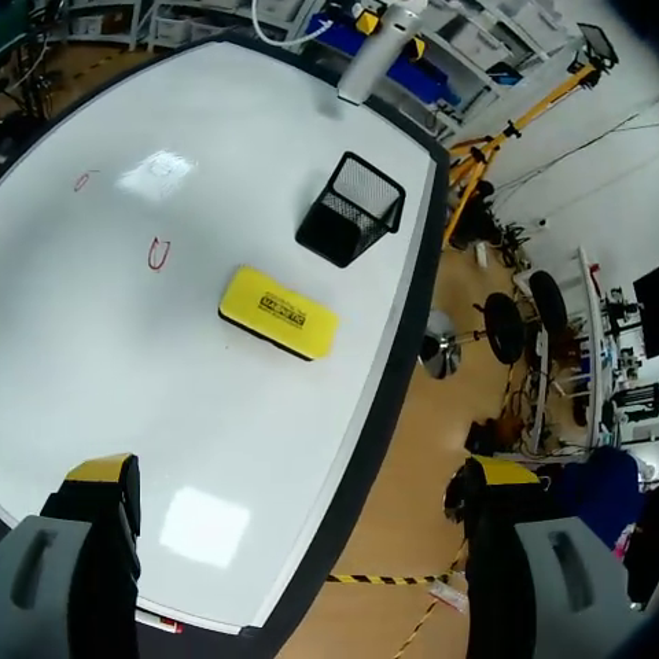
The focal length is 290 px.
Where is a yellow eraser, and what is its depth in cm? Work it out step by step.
Pixel: (262, 308)
Opposite edges: (227, 288), (333, 341)
Size in the image = sqrt((333 - 227)**2 + (341 - 288)**2) = 119 px
Physical size ~ 11.2 cm
Depth = focal length * physical size / size in the image = 290 * 11.2 / 119 = 27.3 cm
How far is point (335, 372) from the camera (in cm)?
30.5
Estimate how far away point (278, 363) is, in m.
0.28
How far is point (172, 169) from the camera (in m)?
0.28
